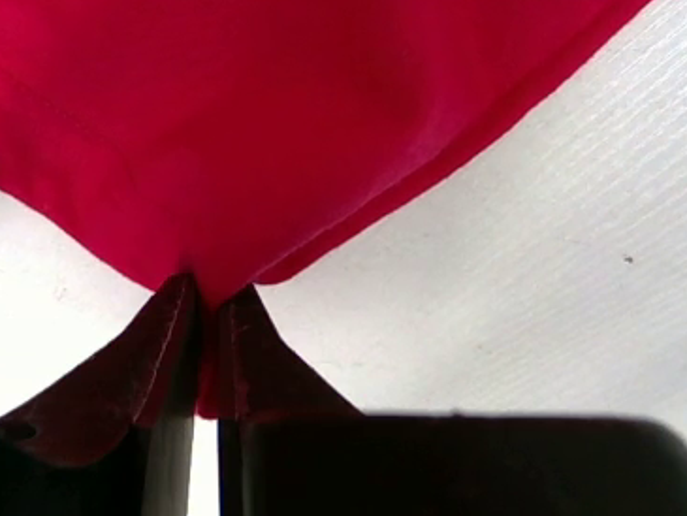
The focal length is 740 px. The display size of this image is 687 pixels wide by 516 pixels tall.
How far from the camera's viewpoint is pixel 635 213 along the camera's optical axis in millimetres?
160

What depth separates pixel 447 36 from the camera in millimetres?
132

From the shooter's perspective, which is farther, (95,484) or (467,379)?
(467,379)

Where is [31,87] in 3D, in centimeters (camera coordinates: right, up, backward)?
(-6.1, 3.3, -13.6)

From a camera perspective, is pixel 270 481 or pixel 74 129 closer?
pixel 270 481

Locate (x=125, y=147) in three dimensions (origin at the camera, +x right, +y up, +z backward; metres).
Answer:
(-0.045, 0.022, -0.145)

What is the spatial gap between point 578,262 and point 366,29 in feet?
0.240

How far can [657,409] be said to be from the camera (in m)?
0.198

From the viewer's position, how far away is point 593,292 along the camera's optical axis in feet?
0.571

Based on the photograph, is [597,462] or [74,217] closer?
[597,462]

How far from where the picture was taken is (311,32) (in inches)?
5.16

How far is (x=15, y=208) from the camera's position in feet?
0.521

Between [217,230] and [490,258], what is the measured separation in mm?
60

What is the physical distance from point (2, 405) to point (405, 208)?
0.130 m

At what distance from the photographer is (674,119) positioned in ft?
0.482

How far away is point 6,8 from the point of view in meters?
0.126

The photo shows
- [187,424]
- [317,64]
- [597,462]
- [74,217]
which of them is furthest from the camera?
[74,217]

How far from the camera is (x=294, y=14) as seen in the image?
0.423 feet

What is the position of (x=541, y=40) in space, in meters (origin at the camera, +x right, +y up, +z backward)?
(0.035, 0.039, -0.134)

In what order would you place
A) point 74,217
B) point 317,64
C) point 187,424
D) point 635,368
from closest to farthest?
point 187,424 < point 317,64 < point 74,217 < point 635,368

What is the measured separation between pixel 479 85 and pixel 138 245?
7.9cm

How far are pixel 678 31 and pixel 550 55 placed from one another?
0.87 inches

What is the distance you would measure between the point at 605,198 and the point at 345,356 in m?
0.071
